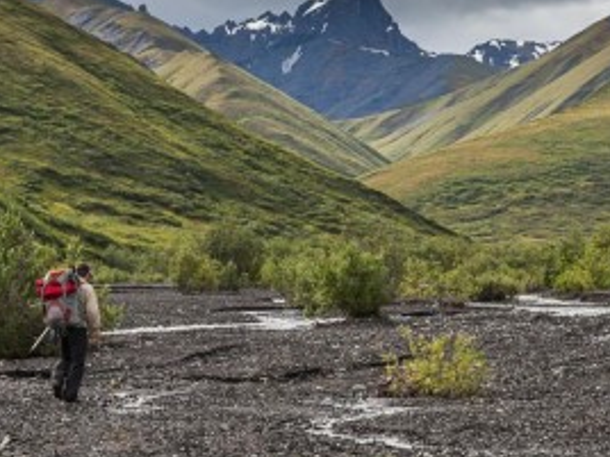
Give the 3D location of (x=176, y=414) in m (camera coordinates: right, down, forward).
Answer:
(-3.04, 4.45, 33.15)

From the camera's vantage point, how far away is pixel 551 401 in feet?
116

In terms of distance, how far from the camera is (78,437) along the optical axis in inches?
1120

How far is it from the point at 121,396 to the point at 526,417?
11.2 m

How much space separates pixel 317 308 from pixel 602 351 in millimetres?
22963

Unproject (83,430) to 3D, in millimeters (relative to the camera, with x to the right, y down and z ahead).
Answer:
(-4635, 4272, 29513)

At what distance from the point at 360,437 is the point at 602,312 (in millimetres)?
40675

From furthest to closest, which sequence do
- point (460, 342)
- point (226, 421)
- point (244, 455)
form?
1. point (460, 342)
2. point (226, 421)
3. point (244, 455)

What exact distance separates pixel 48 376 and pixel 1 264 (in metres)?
7.08

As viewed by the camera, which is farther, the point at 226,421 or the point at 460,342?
the point at 460,342

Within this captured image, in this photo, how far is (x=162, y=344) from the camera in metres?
53.3

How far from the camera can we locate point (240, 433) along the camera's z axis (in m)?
29.5

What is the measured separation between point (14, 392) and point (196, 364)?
9699 millimetres

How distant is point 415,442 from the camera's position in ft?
95.6

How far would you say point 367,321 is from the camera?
64708 mm

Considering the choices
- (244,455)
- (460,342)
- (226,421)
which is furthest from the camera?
(460,342)

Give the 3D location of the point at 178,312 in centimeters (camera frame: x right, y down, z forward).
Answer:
(-675, 456, 7532)

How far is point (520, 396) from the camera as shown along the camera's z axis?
120 feet

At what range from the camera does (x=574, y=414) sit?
32.7 m

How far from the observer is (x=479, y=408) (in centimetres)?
3467

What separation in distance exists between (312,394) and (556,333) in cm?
1902
